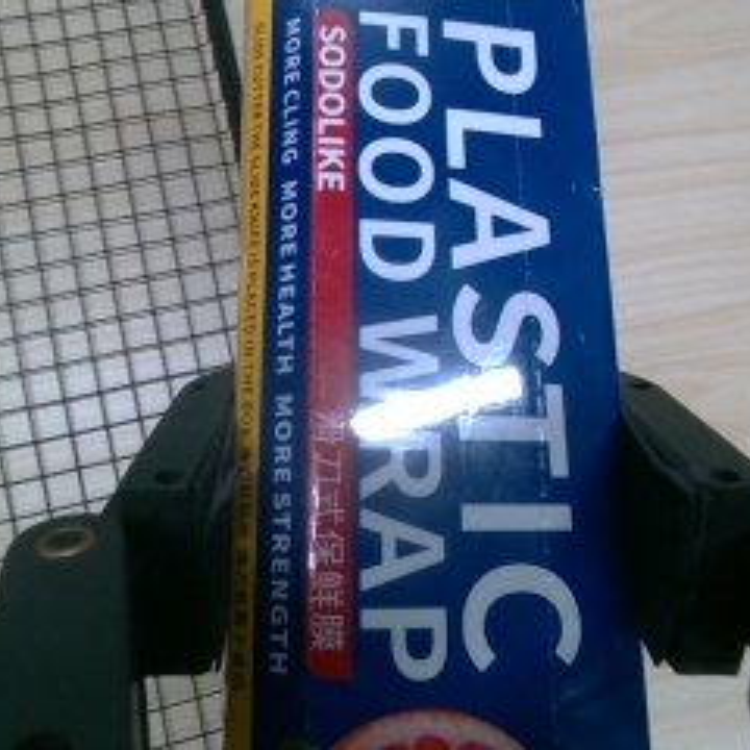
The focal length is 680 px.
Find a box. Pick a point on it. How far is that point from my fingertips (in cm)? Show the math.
Where the fingertips would meet: pixel (405, 420), depth ~ 11.4 cm
Box: pixel (432, 632), depth ~ 7.9 cm
Forward = object depth - fingertip depth = 7.9 - 11.4 = -3.5 cm
Right of the fingertips ~ 0.0 cm
Down from the fingertips ~ 2.3 cm
Straight-line distance = sqrt(forward**2 + right**2 + down**2) = sqrt((-3.5)**2 + 0.0**2 + 2.3**2) = 4.2 cm
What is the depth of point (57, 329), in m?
0.25
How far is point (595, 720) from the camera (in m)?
0.08
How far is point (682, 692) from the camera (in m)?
0.27
